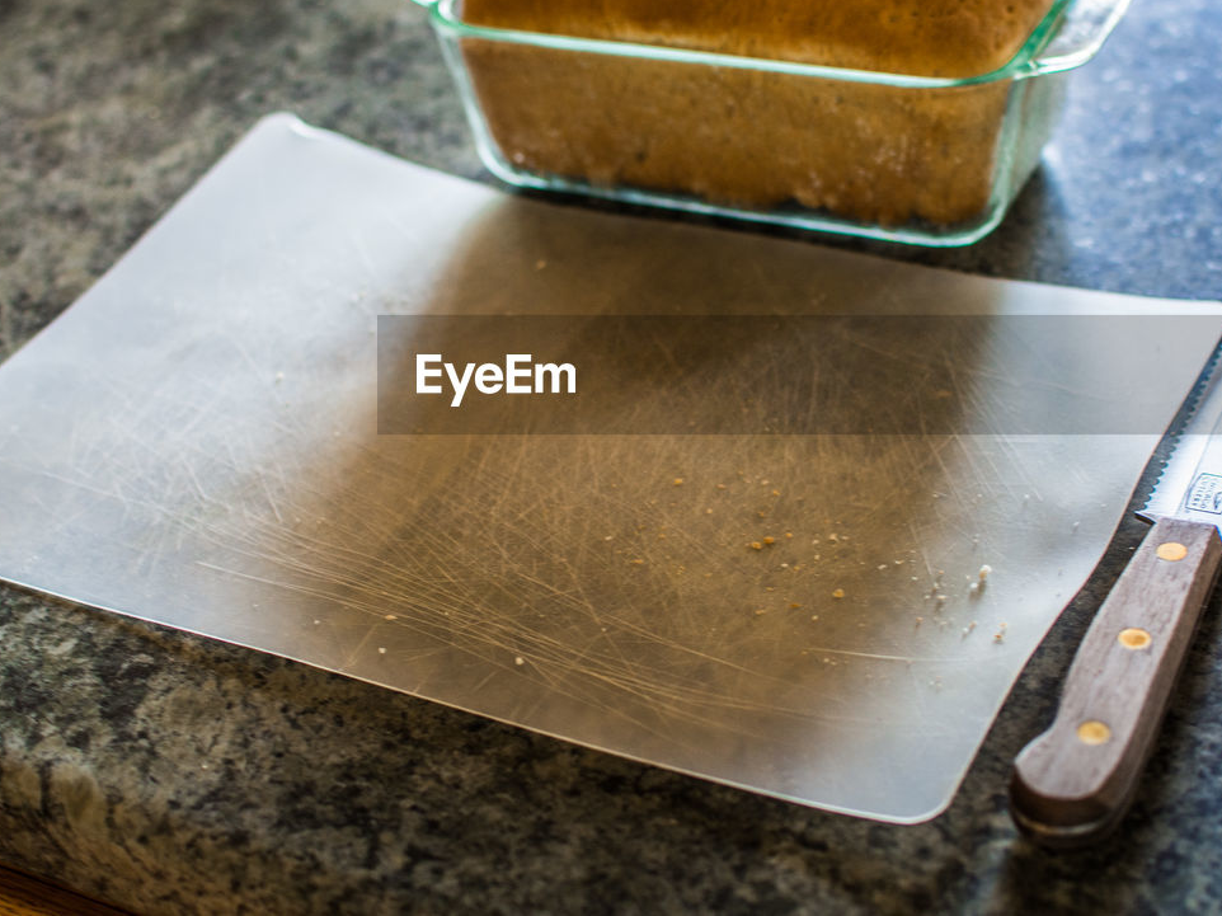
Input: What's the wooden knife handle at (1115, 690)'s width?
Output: 2.8 cm
